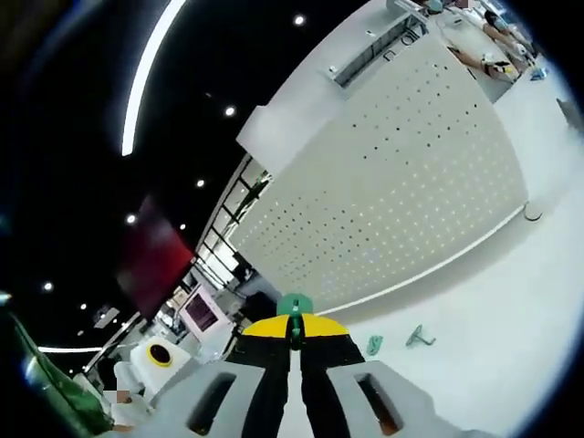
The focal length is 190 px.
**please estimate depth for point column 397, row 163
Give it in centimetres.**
27.9 cm.

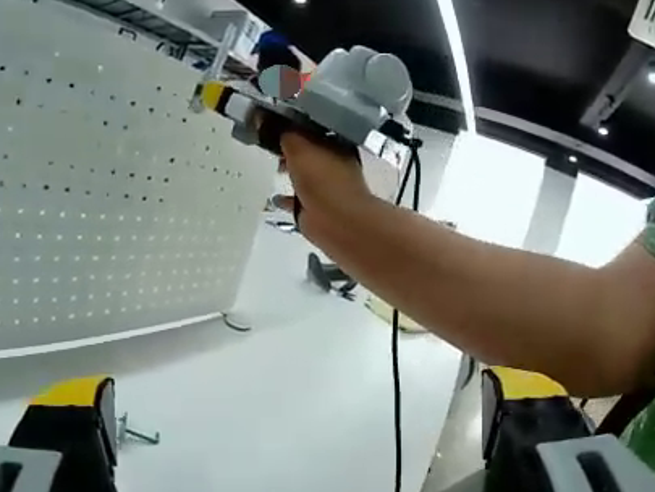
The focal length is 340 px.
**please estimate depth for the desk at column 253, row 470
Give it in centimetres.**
29.3 cm.

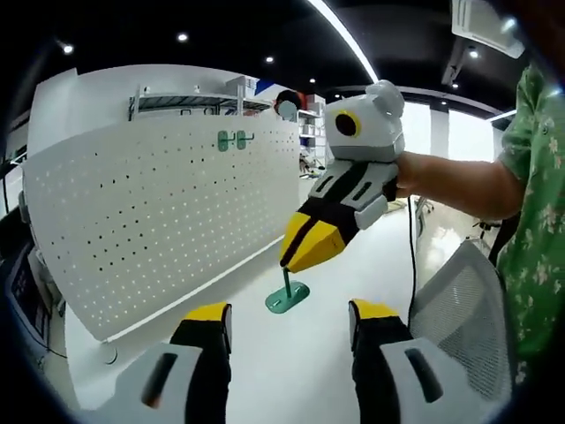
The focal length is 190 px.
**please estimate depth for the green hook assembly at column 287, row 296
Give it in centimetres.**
16.1 cm.

